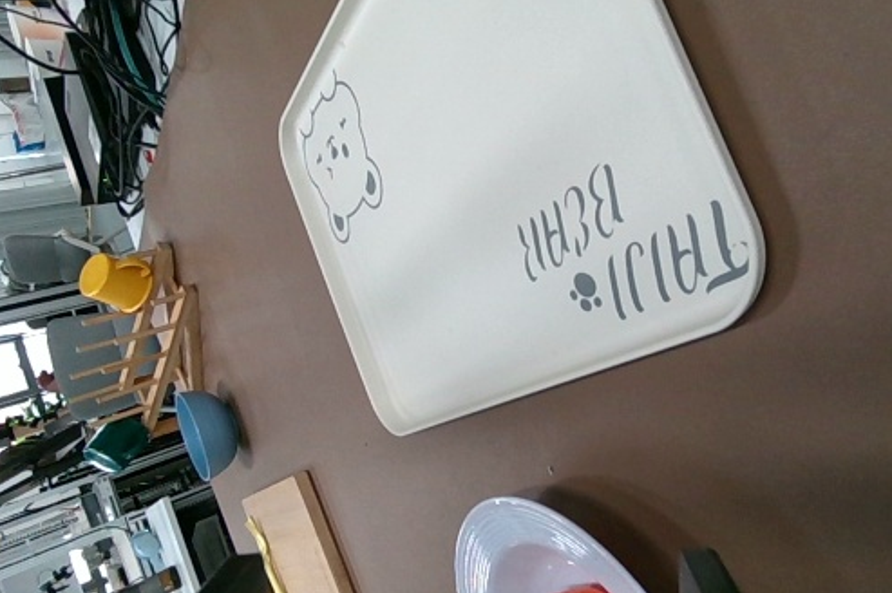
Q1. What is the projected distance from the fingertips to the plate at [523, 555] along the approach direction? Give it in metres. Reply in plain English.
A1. Only counting the approach direction, the plate at [523, 555] is forward of the fingertip plane by 0.234 m.

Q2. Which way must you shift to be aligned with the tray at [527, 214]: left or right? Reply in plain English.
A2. The lateral correction needed for the tray at [527, 214] is to the right.

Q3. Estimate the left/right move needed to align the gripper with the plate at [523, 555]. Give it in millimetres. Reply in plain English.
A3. Measured left/right from the fingertips, the plate at [523, 555] sits 14 mm to the right.

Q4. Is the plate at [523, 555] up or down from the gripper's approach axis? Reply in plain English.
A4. In the gripper's own frame, pointing straight at the plate at [523, 555] requires the gripper to move down.

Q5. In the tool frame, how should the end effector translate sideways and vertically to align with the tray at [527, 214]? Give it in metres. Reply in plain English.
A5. In the gripper's own frame, pointing the fingers straight at the tray at [527, 214] calls for a shift of 0.015 m to the right and 0.084 m up.

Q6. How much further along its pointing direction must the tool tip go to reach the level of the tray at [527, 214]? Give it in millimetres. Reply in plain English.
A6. Projected onto the approach axis, the distance from the fingertips to the tray at [527, 214] comes to 204 mm.

